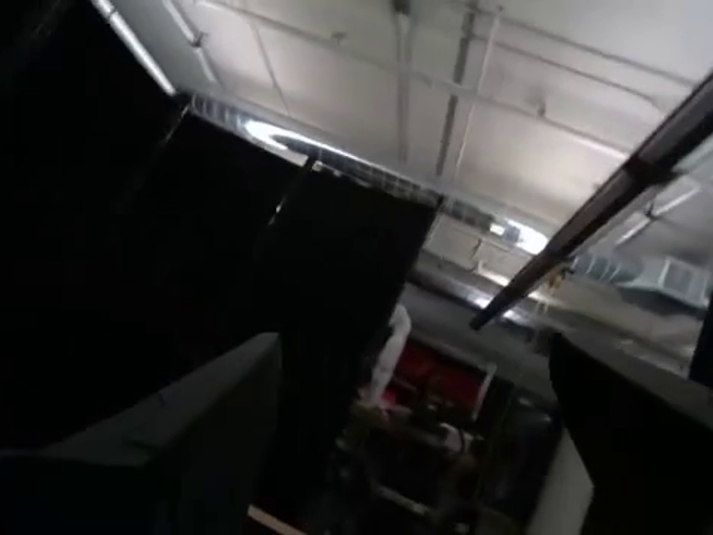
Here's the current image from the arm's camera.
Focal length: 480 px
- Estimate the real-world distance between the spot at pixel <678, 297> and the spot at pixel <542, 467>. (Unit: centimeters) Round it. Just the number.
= 227
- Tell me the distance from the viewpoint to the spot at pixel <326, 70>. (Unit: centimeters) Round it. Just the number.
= 323
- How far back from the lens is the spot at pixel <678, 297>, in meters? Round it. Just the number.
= 3.52
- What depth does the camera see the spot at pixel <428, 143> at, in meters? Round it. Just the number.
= 3.40
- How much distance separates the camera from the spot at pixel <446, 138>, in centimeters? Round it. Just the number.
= 326
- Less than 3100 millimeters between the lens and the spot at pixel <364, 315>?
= Yep.
